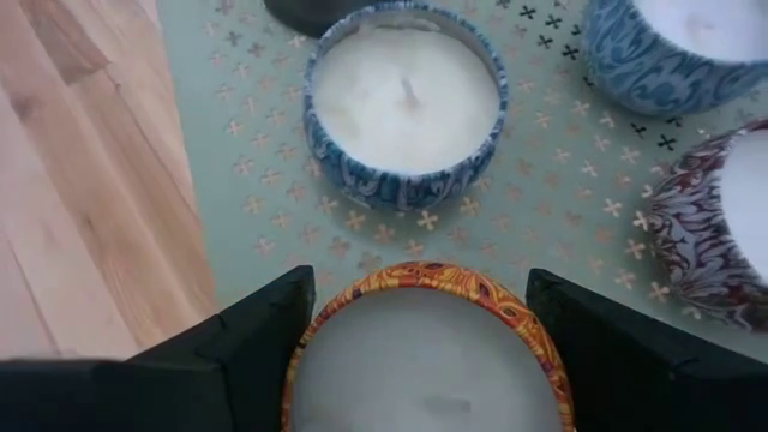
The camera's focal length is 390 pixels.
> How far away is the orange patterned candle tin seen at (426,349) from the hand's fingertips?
0.03 meters
